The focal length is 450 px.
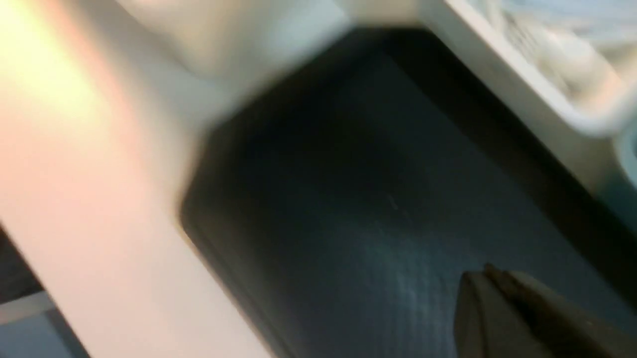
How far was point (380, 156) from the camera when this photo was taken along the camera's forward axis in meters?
0.423

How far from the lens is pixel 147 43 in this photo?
0.443m

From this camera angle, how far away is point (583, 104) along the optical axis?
1.326 feet

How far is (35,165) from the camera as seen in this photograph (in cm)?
40.0

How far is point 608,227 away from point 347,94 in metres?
0.268

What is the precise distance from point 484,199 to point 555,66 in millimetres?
139

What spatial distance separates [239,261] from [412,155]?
186mm

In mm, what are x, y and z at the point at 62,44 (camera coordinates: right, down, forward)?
(-256, -138, 437)

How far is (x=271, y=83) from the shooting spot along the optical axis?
43.9 centimetres

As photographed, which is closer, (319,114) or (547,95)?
(547,95)

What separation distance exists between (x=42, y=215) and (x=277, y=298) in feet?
0.702

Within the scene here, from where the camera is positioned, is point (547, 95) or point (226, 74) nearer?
point (547, 95)

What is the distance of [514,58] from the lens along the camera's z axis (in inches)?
14.31

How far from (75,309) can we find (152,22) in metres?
0.236

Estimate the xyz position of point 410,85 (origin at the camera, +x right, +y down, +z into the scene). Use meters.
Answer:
(0.082, -0.100, 0.446)

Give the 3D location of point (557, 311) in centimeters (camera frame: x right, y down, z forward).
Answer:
(4.6, 2.5, 9.1)

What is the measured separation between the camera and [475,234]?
15.97 inches

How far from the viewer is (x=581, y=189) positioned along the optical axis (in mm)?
418

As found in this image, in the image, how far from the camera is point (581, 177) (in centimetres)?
41.5

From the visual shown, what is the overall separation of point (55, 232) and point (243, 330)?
0.593ft
